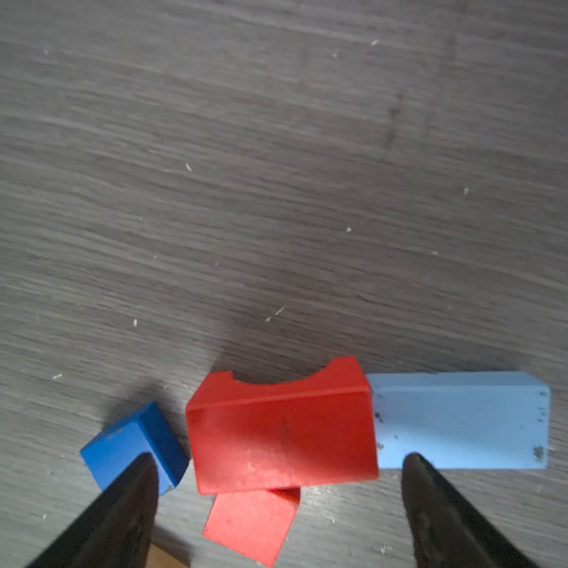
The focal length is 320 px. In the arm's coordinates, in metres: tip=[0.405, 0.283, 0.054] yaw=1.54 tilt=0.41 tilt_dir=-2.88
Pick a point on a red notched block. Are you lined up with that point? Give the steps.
Red notched block: at (291, 434)
Going straight down, the gripper lands at: (283, 451)
Offset right in the picture ≈ 0.003 m
Offset up in the picture ≈ 0.005 m
Picture right, in the arm's axes = (cos(yaw), sin(yaw)) = (cos(1.54), sin(1.54)) = (0.031, 1.000)
Picture up, in the arm's axes = (-sin(yaw), cos(yaw)) = (-1.000, 0.031)
Move = offset right × picture right + offset up × picture up = 0.003 × (0.031, 1.000) + 0.005 × (-1.000, 0.031) = (-0.005, 0.003) m
Target = tip + move = (0.405, 0.283) + (-0.005, 0.003) = (0.400, 0.286) m
Length of the move = √((-0.005)² + 0.003²) = 0.006 m
Lined up (within 0.02 m)? 0.006 < 0.02, so yes
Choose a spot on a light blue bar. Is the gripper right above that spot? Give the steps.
Light blue bar: at (471, 419)
Going straight down, the gripper lands at: (283, 451)
Offset right in the picture ≈ 0.064 m
Offset up in the picture ≈ 0.006 m
Picture right, in the arm's axes = (cos(yaw), sin(yaw)) = (cos(1.54), sin(1.54)) = (0.031, 1.000)
Picture up, in the arm's axes = (-sin(yaw), cos(yaw)) = (-1.000, 0.031)
Move = offset right × picture right + offset up × picture up = 0.064 × (0.031, 1.000) + 0.006 × (-1.000, 0.031) = (-0.004, 0.064) m
Target = tip + move = (0.405, 0.283) + (-0.004, 0.064) = (0.401, 0.347) m
Length of the move = √((-0.004)² + 0.064²) = 0.064 m
Lined up (within 0.02 m)? 0.064 ≥ 0.02, so no
